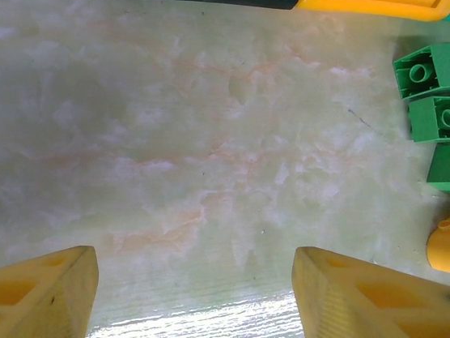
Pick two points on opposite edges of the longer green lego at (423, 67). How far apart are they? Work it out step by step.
True size ≈ 3.3 cm
Edge pixels: (420, 49), (429, 95)
Size in the image = √((429 − 420)² + (95 − 49)²) = 47 px
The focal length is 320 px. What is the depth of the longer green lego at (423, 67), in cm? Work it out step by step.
Depth = focal length × true size ÷ size in the image = 320 × 3.3 ÷ 47 = 22.5 cm
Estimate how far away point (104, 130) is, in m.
0.190
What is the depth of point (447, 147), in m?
0.238
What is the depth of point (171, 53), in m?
0.207
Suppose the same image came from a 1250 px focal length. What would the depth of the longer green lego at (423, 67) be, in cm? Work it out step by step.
Depth = focal length × true size ÷ size in the image = 1250 × 3.3 ÷ 47 = 87.8 cm
